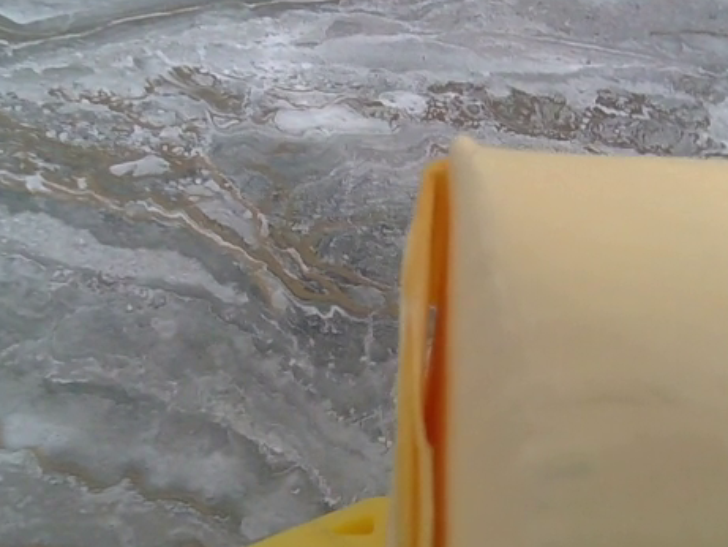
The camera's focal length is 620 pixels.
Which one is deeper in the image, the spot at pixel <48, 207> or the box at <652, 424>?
the spot at pixel <48, 207>
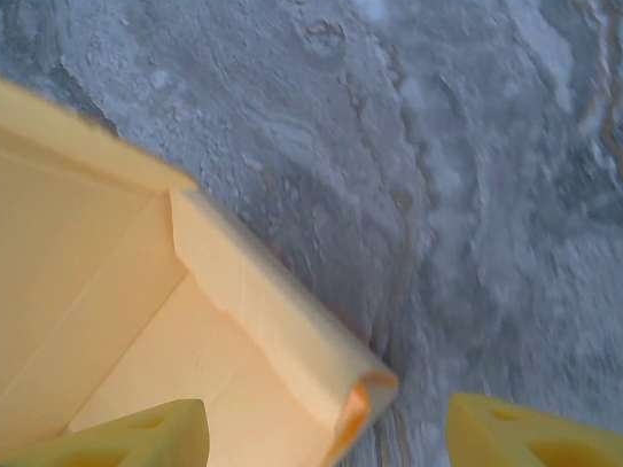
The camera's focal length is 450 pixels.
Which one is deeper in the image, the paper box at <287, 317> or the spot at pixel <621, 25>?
the spot at pixel <621, 25>
